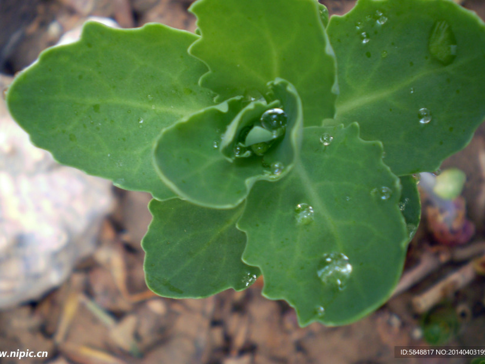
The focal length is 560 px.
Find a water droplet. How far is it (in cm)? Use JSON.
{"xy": [442, 43], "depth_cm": 7.3}
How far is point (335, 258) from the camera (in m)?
0.070
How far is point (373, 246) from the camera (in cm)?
6.9
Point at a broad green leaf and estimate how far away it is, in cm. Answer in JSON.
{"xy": [111, 99], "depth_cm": 7.7}
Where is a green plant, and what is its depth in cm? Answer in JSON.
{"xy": [270, 132], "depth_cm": 7.3}
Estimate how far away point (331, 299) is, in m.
0.069
